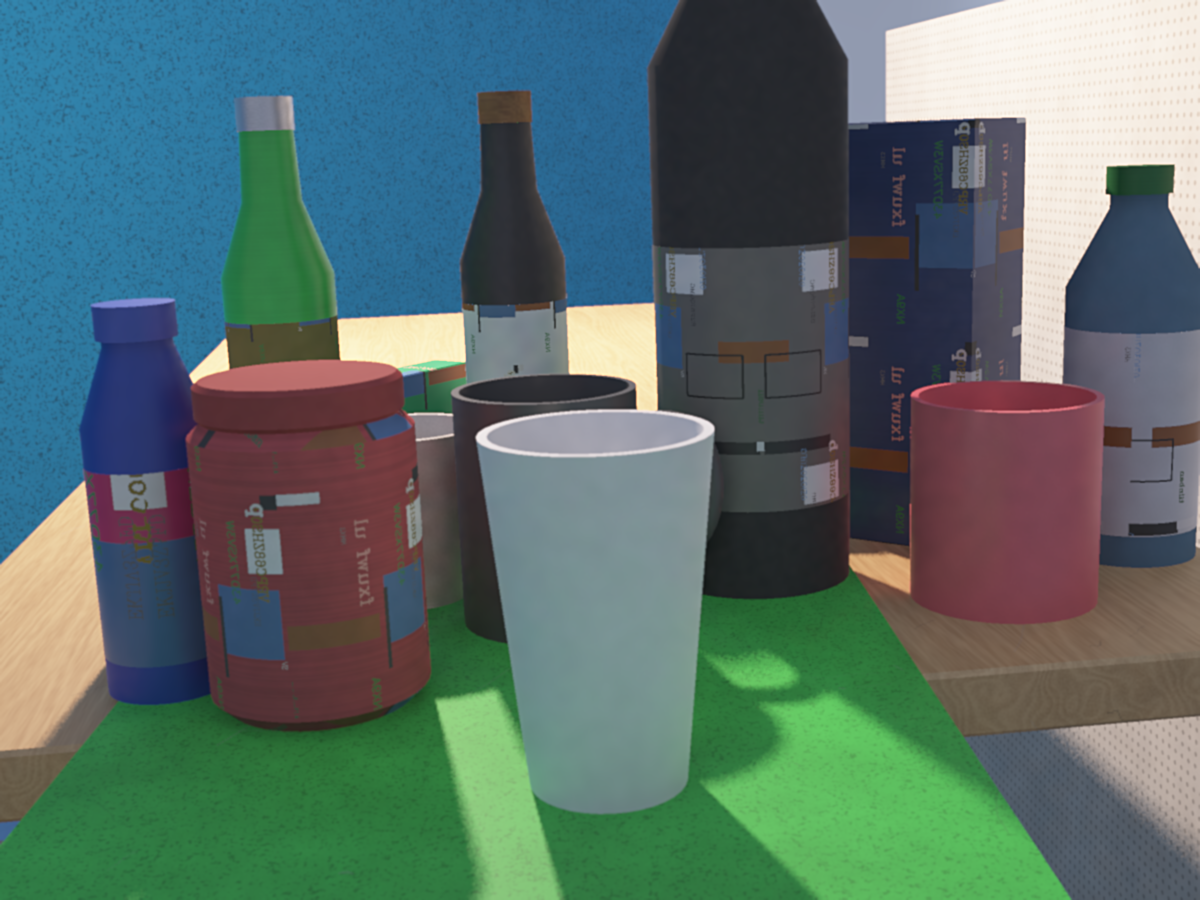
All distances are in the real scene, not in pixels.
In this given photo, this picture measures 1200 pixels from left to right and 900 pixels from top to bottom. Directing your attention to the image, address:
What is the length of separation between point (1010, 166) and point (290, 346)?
0.377 metres

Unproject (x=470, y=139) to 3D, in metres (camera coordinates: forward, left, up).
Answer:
(4.178, 0.373, 0.894)

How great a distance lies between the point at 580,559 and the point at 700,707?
0.422ft

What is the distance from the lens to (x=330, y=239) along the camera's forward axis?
3806 millimetres

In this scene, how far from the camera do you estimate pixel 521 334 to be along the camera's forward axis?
2.652ft

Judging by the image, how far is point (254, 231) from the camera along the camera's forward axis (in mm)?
758

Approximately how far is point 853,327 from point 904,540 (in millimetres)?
110

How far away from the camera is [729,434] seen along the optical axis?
63.1 centimetres

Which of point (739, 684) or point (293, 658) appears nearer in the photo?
point (293, 658)

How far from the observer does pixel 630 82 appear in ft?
15.523

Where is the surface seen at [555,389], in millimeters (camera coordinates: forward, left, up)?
(648, 20, 27)

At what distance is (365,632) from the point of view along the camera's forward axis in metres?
0.509

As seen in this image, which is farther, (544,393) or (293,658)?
(544,393)

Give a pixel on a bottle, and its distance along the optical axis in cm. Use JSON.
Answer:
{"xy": [1140, 368], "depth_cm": 65.8}

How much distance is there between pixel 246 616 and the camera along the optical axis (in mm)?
504

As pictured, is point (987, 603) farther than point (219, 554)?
Yes

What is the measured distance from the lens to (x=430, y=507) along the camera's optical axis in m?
0.634

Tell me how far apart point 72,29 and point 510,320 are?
9.019 ft
